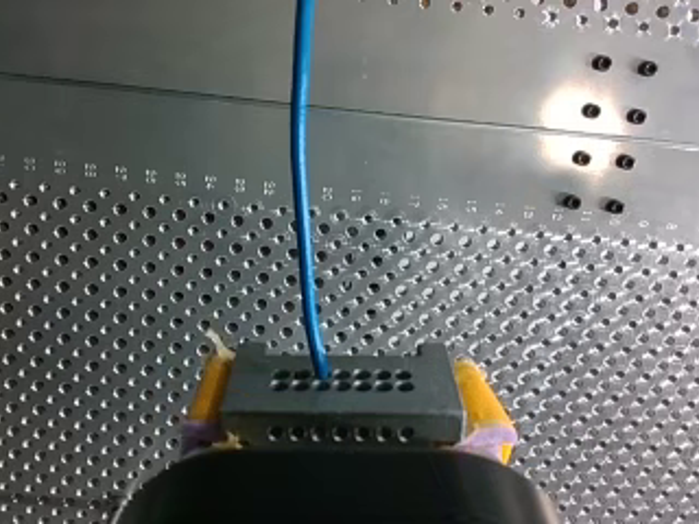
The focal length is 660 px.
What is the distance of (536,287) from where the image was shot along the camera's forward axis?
0.472 m

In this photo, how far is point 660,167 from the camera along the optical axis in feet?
1.478

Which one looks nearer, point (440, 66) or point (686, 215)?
point (440, 66)

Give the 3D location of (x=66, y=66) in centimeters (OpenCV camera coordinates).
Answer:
(-18.1, -12.5, 42.2)

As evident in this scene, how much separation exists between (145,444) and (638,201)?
0.401m

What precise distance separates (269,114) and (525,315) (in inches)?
9.07

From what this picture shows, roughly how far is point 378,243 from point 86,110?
0.213 metres

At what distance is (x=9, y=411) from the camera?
49.0cm

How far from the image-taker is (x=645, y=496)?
52.5 centimetres

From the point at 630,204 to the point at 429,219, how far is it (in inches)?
5.40

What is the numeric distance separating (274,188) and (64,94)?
14.7 cm

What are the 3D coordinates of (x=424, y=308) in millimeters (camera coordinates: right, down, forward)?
(54, 34, 475)

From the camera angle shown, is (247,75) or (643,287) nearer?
(247,75)

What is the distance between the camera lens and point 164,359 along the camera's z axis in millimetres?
484

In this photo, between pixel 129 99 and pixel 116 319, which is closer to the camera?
pixel 129 99

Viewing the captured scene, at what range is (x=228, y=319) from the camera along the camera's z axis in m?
0.473

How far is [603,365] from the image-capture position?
491 mm

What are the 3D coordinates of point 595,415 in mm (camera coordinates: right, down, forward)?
(187, 117, 503)

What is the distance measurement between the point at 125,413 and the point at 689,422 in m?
0.429

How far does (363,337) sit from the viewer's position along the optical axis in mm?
482

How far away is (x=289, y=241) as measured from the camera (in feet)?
1.503
